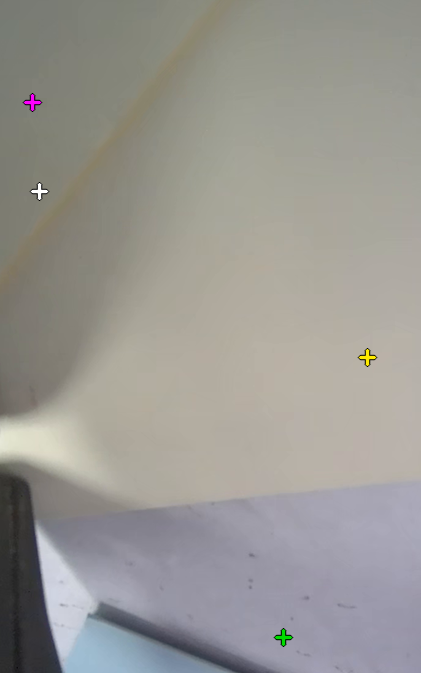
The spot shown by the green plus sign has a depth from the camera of 11.1 centimetres.
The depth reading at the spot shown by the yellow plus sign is 7.3 centimetres.
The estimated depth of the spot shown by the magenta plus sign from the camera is 7.0 centimetres.
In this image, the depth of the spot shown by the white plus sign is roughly 7.5 centimetres.
